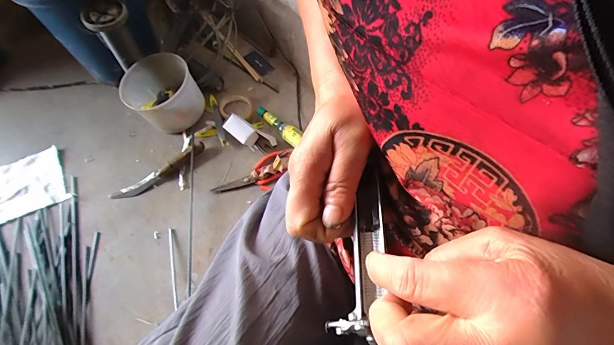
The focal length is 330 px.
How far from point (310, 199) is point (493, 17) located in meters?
0.136

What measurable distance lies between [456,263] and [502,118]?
71 mm

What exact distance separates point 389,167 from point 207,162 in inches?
23.88

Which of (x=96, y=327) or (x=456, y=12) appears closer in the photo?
(x=456, y=12)

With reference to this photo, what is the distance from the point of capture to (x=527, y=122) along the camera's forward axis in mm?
151

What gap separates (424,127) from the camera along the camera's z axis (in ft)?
0.571

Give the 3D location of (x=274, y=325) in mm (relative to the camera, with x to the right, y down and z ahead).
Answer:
(-26, 124, 264)

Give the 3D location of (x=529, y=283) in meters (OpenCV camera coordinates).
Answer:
(0.089, 0.044, 0.130)

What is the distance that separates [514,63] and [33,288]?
839 mm

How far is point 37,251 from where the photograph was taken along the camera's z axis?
66.9cm

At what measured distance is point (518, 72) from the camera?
142 millimetres

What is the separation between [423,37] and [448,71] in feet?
0.066

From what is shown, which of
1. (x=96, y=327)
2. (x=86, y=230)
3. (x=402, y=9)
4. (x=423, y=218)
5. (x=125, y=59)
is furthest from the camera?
(x=125, y=59)

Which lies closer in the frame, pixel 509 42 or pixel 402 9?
pixel 509 42

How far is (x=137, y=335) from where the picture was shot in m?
0.603

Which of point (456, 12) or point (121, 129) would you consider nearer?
point (456, 12)

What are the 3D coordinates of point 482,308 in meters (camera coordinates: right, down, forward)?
(0.072, 0.055, 0.132)

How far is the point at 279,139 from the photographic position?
2.561ft

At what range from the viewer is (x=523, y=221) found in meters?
0.173

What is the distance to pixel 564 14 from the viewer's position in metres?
0.128

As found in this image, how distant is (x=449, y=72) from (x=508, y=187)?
0.068 metres

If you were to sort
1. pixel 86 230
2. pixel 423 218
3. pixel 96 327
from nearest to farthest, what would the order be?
1. pixel 423 218
2. pixel 96 327
3. pixel 86 230

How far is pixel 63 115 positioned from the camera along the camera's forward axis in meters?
0.830
